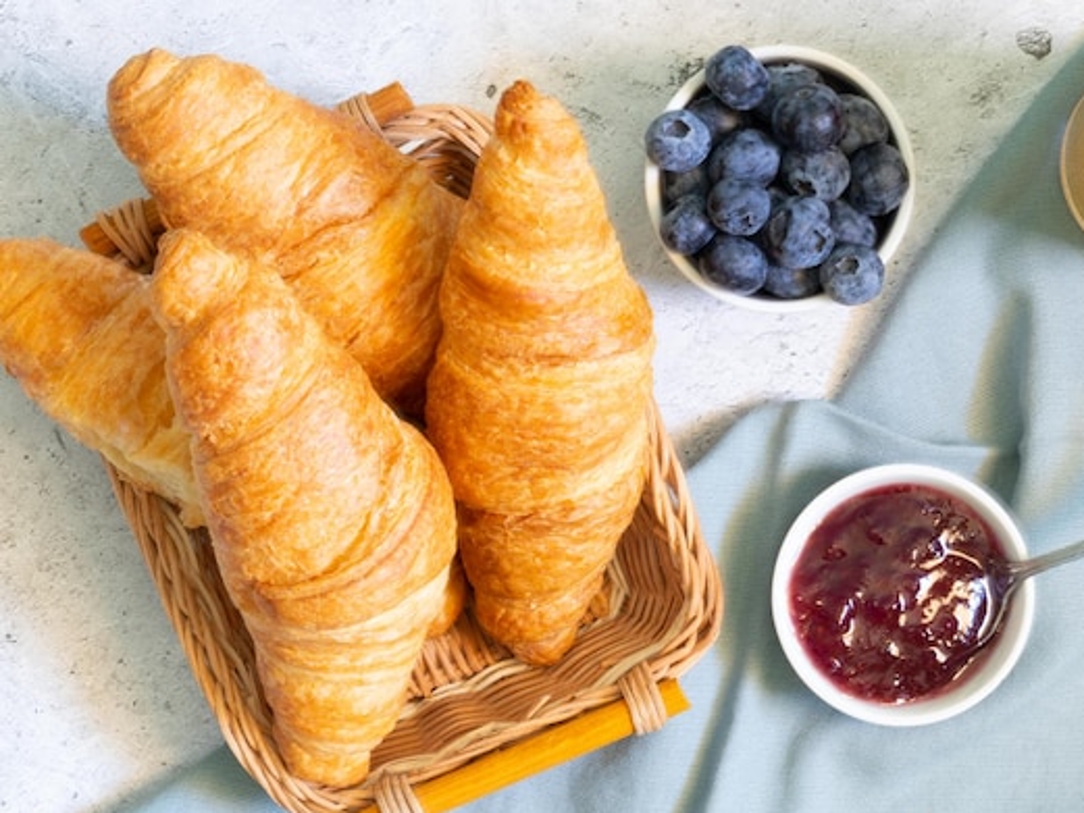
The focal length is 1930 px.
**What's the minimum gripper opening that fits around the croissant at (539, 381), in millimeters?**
Close to 50 mm.

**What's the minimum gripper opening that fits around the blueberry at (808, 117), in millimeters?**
Close to 17 mm.

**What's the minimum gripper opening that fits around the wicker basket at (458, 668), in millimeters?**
Close to 135 mm.

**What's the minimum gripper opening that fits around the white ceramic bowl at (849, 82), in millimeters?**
Close to 70 mm.

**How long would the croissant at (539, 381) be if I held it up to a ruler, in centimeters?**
It measures roughly 13.4 cm.

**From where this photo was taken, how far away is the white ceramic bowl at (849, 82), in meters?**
I'd say 0.506 m.

